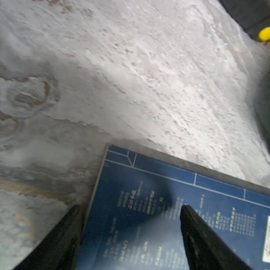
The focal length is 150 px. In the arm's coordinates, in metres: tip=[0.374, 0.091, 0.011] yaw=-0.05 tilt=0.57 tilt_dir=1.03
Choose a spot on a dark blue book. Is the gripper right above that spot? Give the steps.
Dark blue book: pixel (153, 178)
Going straight down, the gripper lands at: (134, 216)
Error right in the picture ≈ 0.013 m
Error up in the picture ≈ 0.022 m
Picture right, in the arm's axes = (cos(yaw), sin(yaw)) = (cos(-0.05), sin(-0.05)) = (0.999, -0.050)
Picture up, in the arm's axes = (-sin(yaw), cos(yaw)) = (0.050, 0.999)
Move = error right × picture right + error up × picture up = 0.013 × (0.999, -0.050) + 0.022 × (0.050, 0.999) = (0.014, 0.021) m
Goal = tip + move = (0.374, 0.091) + (0.014, 0.021) = (0.388, 0.112) m
Distance to move = √(0.014² + 0.021²) = 0.025 m
Lined up (within 0.02 m)? 0.025 ≥ 0.02, so no
